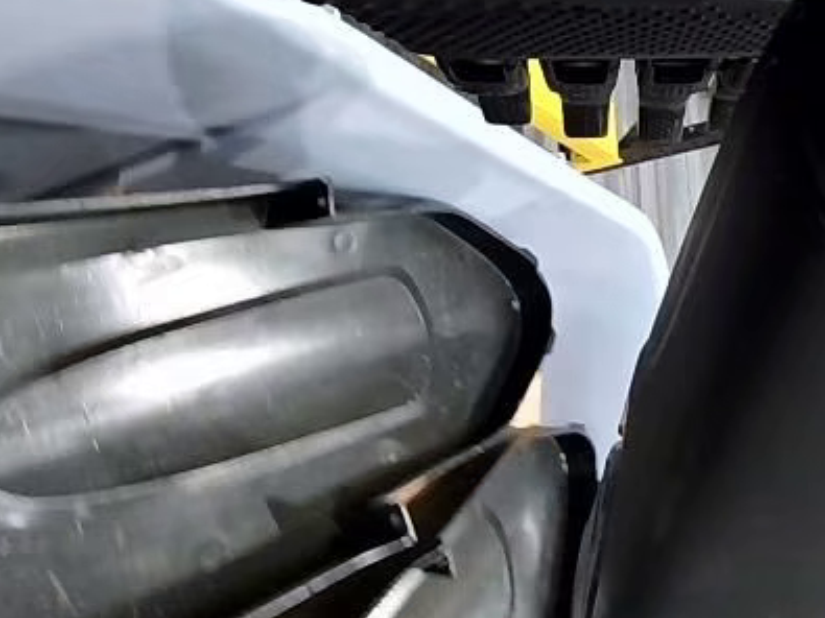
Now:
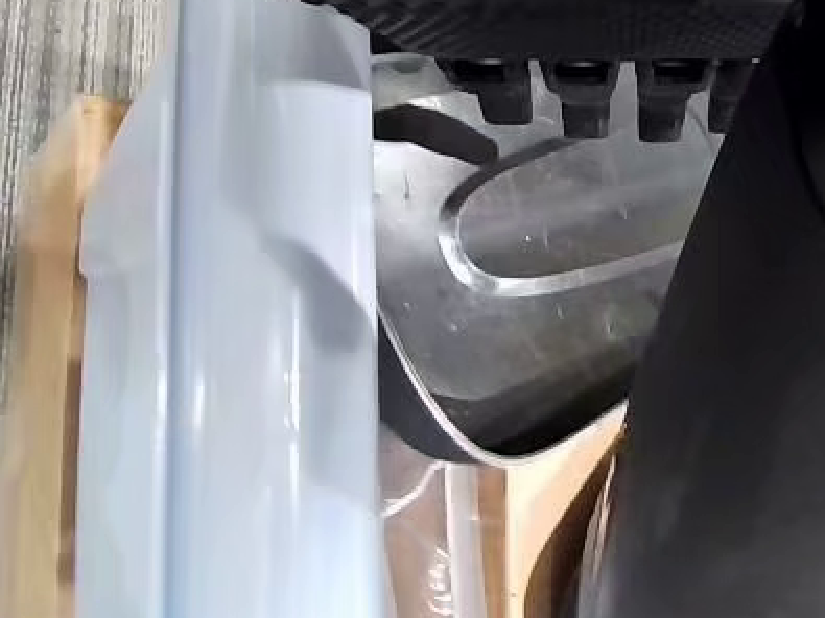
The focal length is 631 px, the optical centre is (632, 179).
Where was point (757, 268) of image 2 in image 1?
on the gripper
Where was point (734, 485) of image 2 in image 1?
on the gripper
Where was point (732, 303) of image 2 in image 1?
on the gripper
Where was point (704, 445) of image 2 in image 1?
on the gripper
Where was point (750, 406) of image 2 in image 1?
on the gripper
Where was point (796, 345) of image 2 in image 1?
on the gripper
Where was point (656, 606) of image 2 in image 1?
on the gripper
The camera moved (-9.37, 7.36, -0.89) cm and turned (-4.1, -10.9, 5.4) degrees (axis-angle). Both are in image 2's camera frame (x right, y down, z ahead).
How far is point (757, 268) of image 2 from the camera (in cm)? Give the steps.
Match in image 1: it moves with the camera, so can't triangulate
Depth ≈ 6.1 cm
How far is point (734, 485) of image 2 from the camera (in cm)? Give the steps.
Match in image 1: it moves with the camera, so can't triangulate
Depth ≈ 7.0 cm
